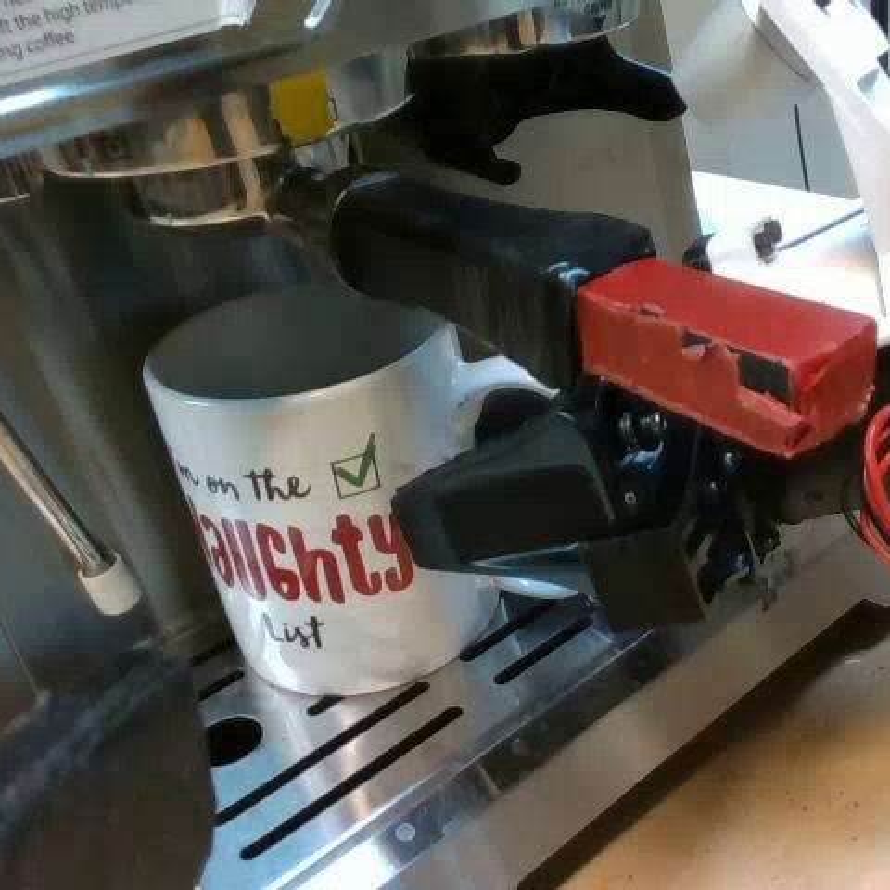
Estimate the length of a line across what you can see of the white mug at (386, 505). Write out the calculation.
Real size ≈ 11.4 cm
Opposite edges: (307, 283), (442, 662)
Size in pixels = √((442 − 307)² + (662 − 283)²) = 402 px
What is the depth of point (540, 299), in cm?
18.7
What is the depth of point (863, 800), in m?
0.331
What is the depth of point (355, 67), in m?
0.226
